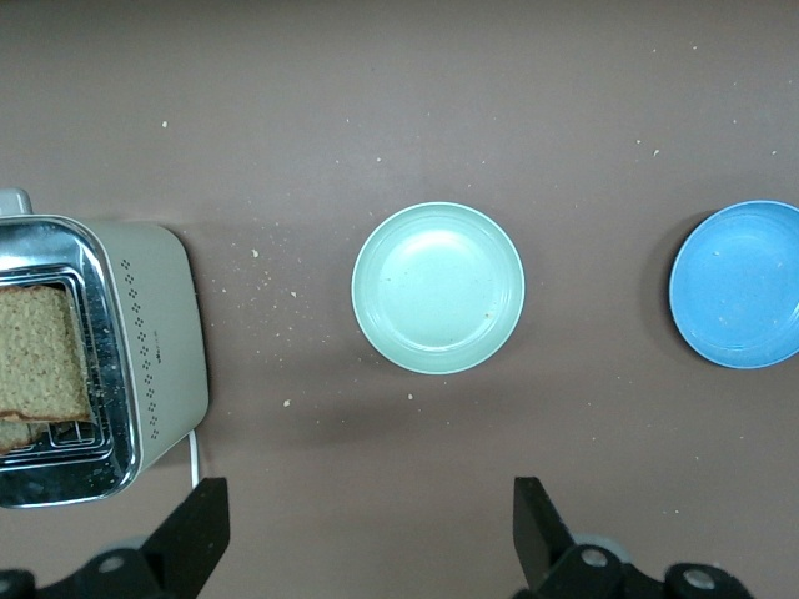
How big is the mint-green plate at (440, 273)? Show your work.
Actual span ≈ 19.9 cm
Edge pixels: (438, 202), (438, 373)
Apparent span = 373 - 202 = 171 px
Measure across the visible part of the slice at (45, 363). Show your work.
Actual span ≈ 10.9 cm
Edge pixels: (45, 286), (45, 421)
Apparent span = 421 - 286 = 135 px
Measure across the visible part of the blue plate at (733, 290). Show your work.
Actual span ≈ 19.1 cm
Edge pixels: (734, 205), (734, 367)
Apparent span = 367 - 205 = 162 px
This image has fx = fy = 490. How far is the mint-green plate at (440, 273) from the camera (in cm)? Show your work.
Distance from the camera = focal length × actual span / apparent span = 490 × 19.9 / 171 = 57.0 cm
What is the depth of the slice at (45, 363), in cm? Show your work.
Distance from the camera = focal length × actual span / apparent span = 490 × 10.9 / 135 = 39.6 cm
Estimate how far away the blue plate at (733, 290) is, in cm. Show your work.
Distance from the camera = focal length × actual span / apparent span = 490 × 19.1 / 162 = 57.8 cm
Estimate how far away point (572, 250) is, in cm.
57.4
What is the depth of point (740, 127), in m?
0.558
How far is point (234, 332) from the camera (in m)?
0.581
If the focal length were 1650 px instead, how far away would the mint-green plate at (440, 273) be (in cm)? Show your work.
Distance from the camera = focal length × actual span / apparent span = 1650 × 19.9 / 171 = 192.0 cm
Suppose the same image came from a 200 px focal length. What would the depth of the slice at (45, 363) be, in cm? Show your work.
Distance from the camera = focal length × actual span / apparent span = 200 × 10.9 / 135 = 16.1 cm
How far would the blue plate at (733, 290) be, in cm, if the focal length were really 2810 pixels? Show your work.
Distance from the camera = focal length × actual span / apparent span = 2810 × 19.1 / 162 = 331.3 cm
